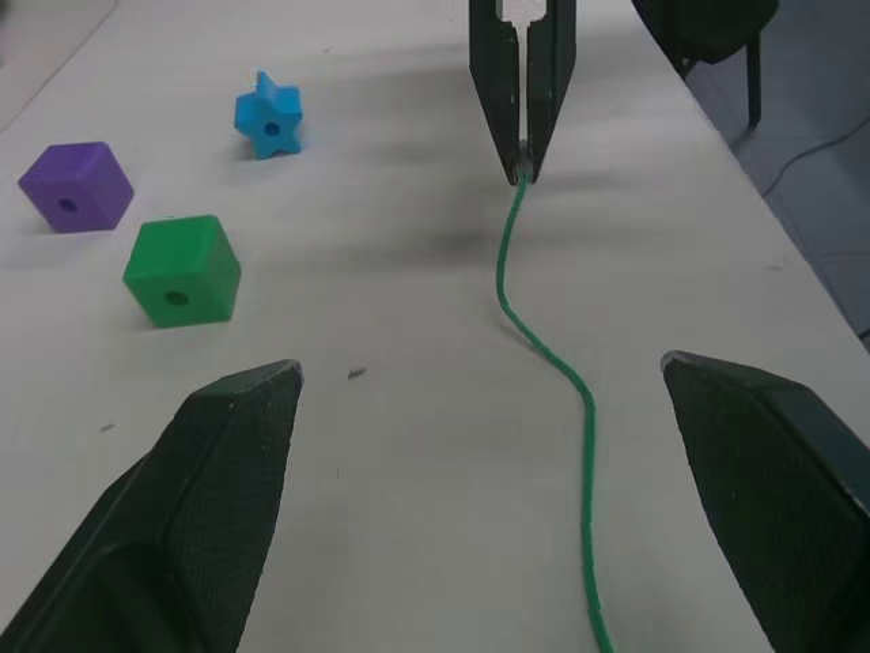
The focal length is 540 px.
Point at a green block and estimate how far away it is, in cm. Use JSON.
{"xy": [182, 272], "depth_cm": 18.5}
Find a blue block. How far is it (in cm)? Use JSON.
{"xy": [267, 112], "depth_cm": 25.5}
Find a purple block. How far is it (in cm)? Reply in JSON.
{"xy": [76, 184], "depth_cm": 22.8}
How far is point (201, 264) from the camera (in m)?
0.188
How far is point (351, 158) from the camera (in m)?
0.265
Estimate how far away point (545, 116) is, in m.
0.182
